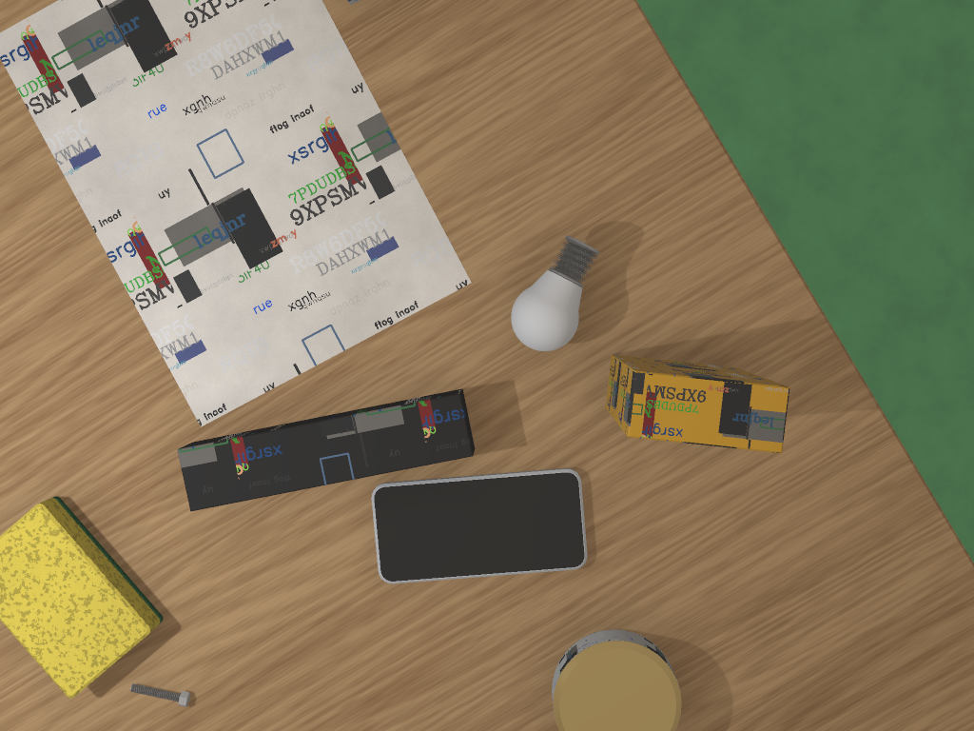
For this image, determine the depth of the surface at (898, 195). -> 56.2in
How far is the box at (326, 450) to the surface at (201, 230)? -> 6.9in
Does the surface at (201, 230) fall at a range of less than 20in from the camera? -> no
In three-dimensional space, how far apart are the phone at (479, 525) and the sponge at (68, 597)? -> 10.9in
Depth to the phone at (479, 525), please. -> 31.8in
